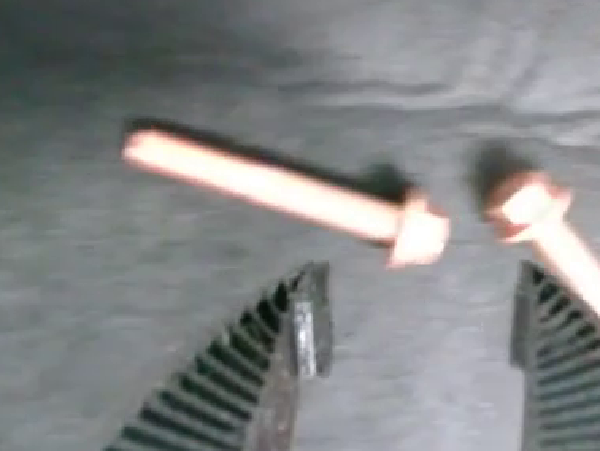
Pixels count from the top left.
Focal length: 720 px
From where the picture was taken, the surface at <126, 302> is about 19.3 cm away.
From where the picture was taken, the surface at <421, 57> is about 18.8 cm away.
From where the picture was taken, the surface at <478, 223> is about 19.7 cm away.
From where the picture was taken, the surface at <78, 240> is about 18.9 cm away.
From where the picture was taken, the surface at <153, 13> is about 18.2 cm away.
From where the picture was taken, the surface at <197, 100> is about 18.6 cm away.
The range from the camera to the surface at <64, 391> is 19.6 cm.
